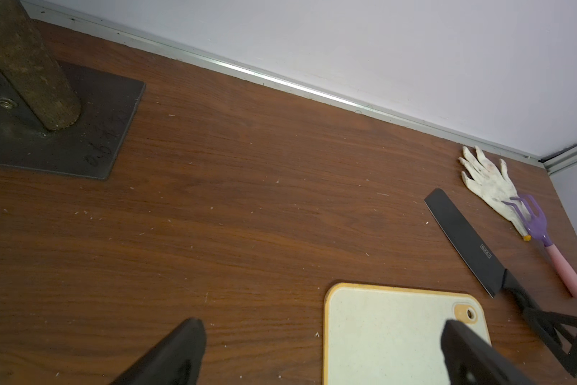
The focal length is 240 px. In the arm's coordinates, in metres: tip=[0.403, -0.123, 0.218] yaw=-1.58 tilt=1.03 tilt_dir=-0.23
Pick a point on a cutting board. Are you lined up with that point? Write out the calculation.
Cutting board: at (383, 323)
Spot straight below the gripper: (259, 330)
Offset right in the image: about 0.151 m
Offset up in the image: about 0.007 m
Image right, in the arm's axes = (cos(yaw), sin(yaw)) = (cos(-1.58), sin(-1.58)) = (-0.009, -1.000)
Image up, in the arm's axes = (-sin(yaw), cos(yaw)) = (1.000, -0.009)
Move = offset right * image right + offset up * image up = 0.151 * (-0.009, -1.000) + 0.007 * (1.000, -0.009) = (0.006, -0.151) m
Target = tip + move = (0.403, -0.123) + (0.006, -0.151) = (0.409, -0.274) m
Distance to move = sqrt(0.006^2 + (-0.151)^2) = 0.151 m
Lined up (within 0.02 m)? 0.151 >= 0.02, so no
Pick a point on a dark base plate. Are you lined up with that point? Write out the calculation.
Dark base plate: at (76, 150)
Spot straight below the gripper: (259, 330)
Offset right in the image: about -0.225 m
Offset up in the image: about 0.164 m
Image right, in the arm's axes = (cos(yaw), sin(yaw)) = (cos(-1.58), sin(-1.58)) = (-0.009, -1.000)
Image up, in the arm's axes = (-sin(yaw), cos(yaw)) = (1.000, -0.009)
Move = offset right * image right + offset up * image up = -0.225 * (-0.009, -1.000) + 0.164 * (1.000, -0.009) = (0.166, 0.224) m
Target = tip + move = (0.403, -0.123) + (0.166, 0.224) = (0.569, 0.101) m
Distance to move = sqrt(0.166^2 + 0.224^2) = 0.279 m
Lined up (within 0.02 m)? 0.279 >= 0.02, so no
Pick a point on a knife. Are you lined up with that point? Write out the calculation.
Knife: at (497, 279)
Spot straight below the gripper: (259, 330)
Offset right in the image: about 0.385 m
Offset up in the image: about 0.070 m
Image right, in the arm's axes = (cos(yaw), sin(yaw)) = (cos(-1.58), sin(-1.58)) = (-0.009, -1.000)
Image up, in the arm's axes = (-sin(yaw), cos(yaw)) = (1.000, -0.009)
Move = offset right * image right + offset up * image up = 0.385 * (-0.009, -1.000) + 0.070 * (1.000, -0.009) = (0.067, -0.386) m
Target = tip + move = (0.403, -0.123) + (0.067, -0.386) = (0.470, -0.509) m
Distance to move = sqrt(0.067^2 + (-0.386)^2) = 0.392 m
Lined up (within 0.02 m)? 0.392 >= 0.02, so no
